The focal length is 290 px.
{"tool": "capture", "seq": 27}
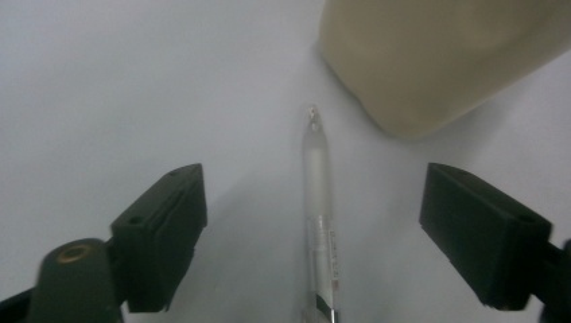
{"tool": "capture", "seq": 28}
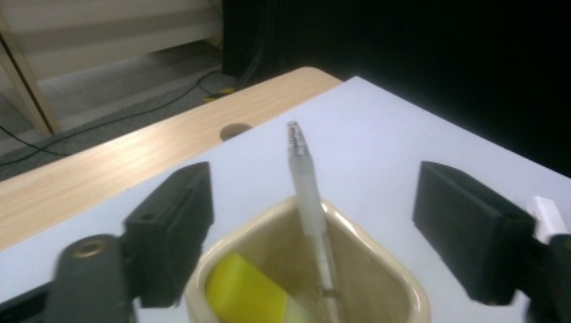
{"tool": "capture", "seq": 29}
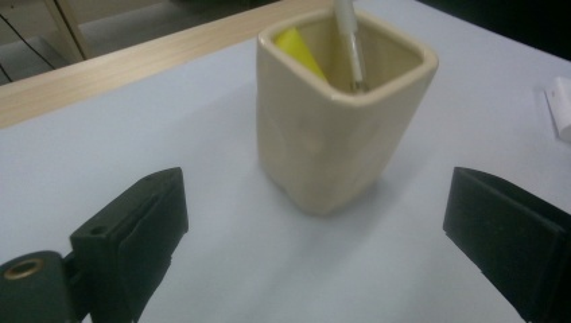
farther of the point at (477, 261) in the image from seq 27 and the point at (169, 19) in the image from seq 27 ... the point at (169, 19) in the image from seq 27
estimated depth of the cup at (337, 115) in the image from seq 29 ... 13.5 cm
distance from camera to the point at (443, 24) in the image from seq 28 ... 76.2 cm
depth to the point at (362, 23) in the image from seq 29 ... 18.3 cm
